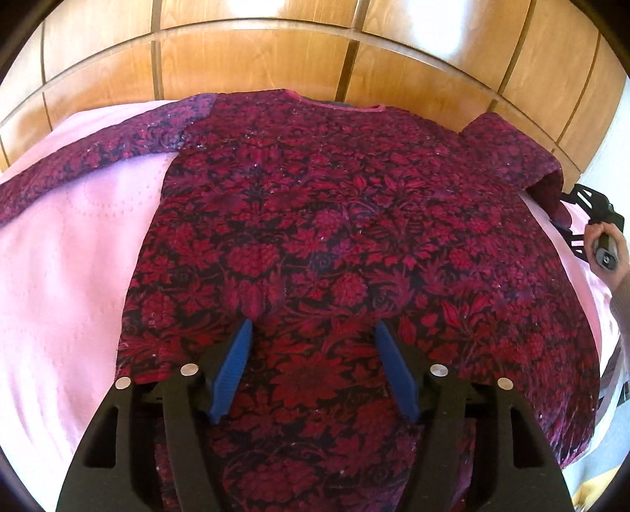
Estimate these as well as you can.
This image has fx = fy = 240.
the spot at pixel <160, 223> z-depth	5.1 in.
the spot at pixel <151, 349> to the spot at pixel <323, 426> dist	3.3 in.
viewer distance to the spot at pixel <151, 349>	3.4 in.
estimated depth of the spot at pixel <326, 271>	4.9 in.
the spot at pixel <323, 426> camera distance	3.2 in.
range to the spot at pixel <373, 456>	2.9 in.
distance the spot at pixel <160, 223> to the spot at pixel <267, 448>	5.4 in.
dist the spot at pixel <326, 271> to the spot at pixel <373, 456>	3.7 in.
